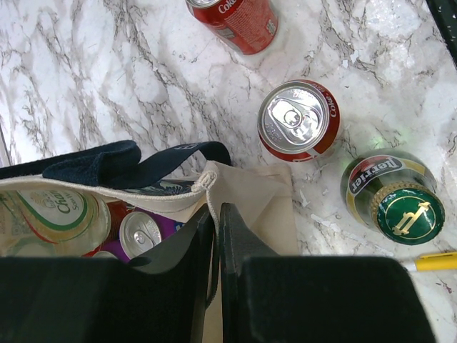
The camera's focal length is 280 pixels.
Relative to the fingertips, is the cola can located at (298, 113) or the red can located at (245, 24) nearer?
Weighing the cola can located at (298, 113) against the red can located at (245, 24), the one closer to the hand is the cola can.
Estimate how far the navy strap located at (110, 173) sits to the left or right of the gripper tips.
Seen from the wrist camera, the navy strap located at (110, 173) is offset from the fingertips by 2.5 in left.
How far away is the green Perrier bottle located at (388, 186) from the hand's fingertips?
Straight-line range from the fingertips to the green Perrier bottle located at (388, 186): 3.3 in.
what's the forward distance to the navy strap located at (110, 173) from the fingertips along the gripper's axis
Only counting the approach direction, the navy strap located at (110, 173) is forward of the fingertip plane by 1.0 in.
